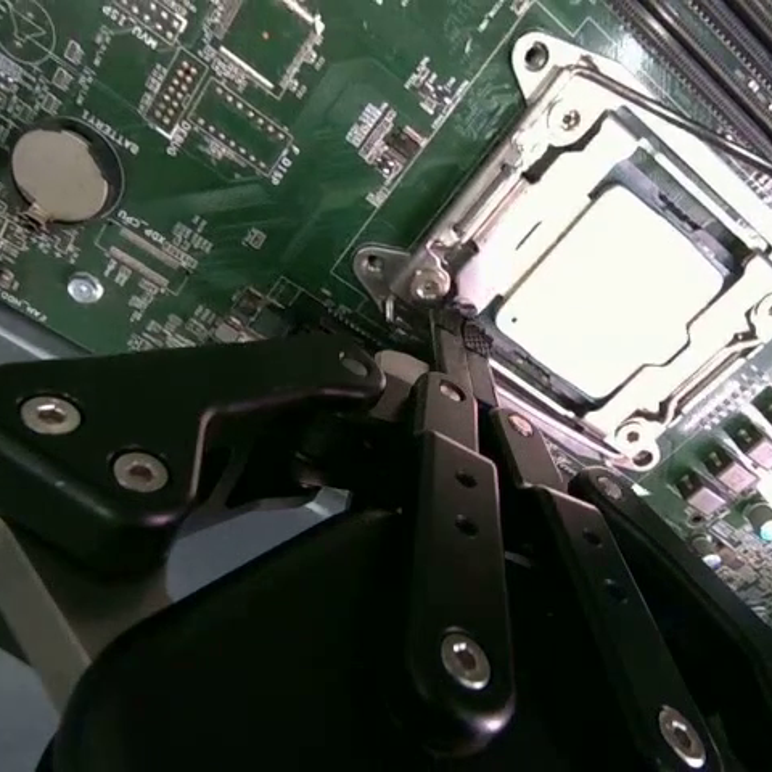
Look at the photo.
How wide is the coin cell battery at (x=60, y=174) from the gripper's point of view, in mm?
The span of the coin cell battery at (x=60, y=174) from edge to edge is 23 mm.

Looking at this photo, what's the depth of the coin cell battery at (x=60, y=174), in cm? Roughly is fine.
The coin cell battery at (x=60, y=174) lies at roughly 13 cm from the camera.

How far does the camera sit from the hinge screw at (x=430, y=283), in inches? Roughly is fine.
The distance between the lens and the hinge screw at (x=430, y=283) is 6 in.

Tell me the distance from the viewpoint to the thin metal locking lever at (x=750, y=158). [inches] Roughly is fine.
The range from the camera to the thin metal locking lever at (x=750, y=158) is 5 in.

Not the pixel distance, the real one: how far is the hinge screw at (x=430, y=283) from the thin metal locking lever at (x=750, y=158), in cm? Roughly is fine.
The 3D distance between the hinge screw at (x=430, y=283) and the thin metal locking lever at (x=750, y=158) comes to 7 cm.

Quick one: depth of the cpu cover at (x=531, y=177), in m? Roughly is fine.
From the lens, the cpu cover at (x=531, y=177) is about 0.14 m away.

